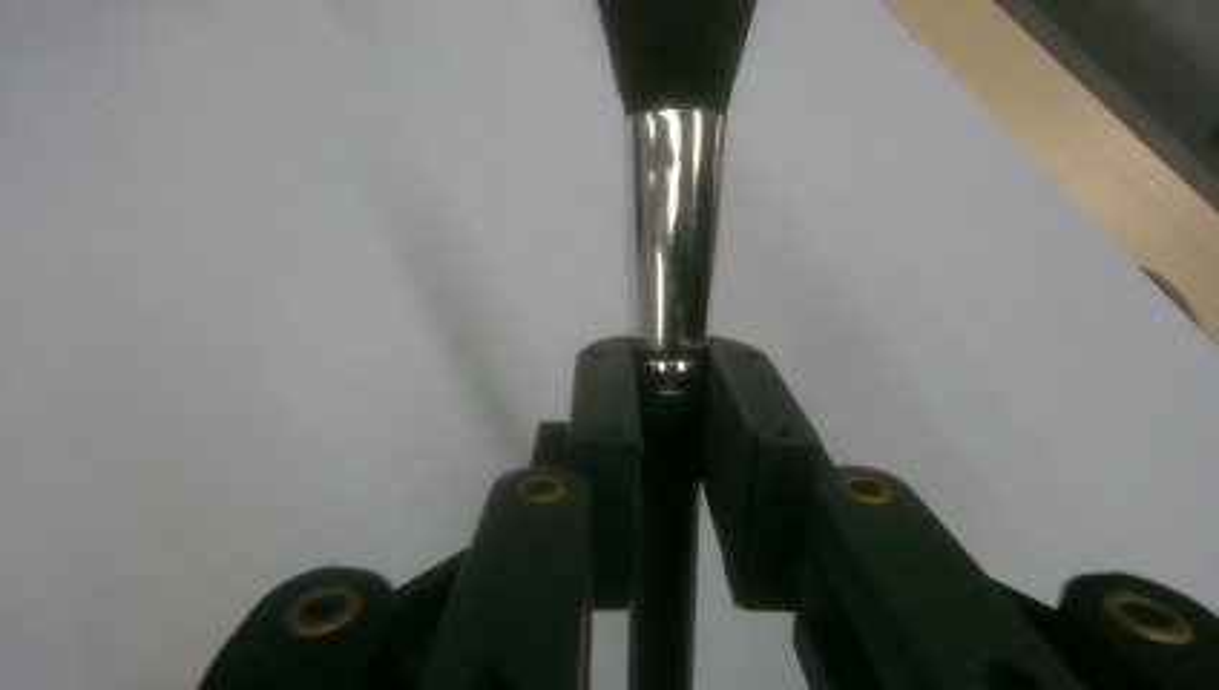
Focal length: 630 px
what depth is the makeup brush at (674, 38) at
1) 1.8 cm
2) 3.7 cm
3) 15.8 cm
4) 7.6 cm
4
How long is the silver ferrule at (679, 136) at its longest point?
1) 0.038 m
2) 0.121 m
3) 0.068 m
1
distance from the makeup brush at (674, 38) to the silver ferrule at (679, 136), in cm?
1.1 cm
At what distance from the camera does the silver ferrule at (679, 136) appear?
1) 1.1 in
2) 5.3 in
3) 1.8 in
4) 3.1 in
4
